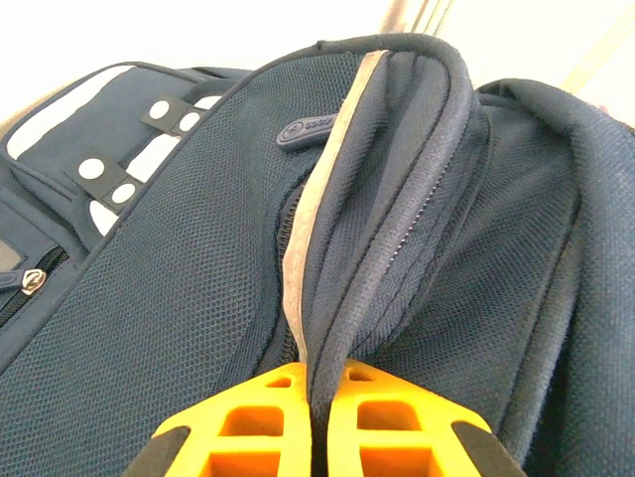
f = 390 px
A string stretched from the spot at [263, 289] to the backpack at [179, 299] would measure 28 mm.
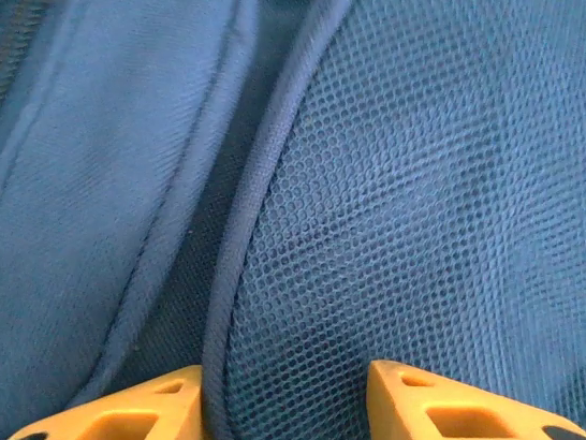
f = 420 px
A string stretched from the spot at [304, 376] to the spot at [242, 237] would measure 33 mm.
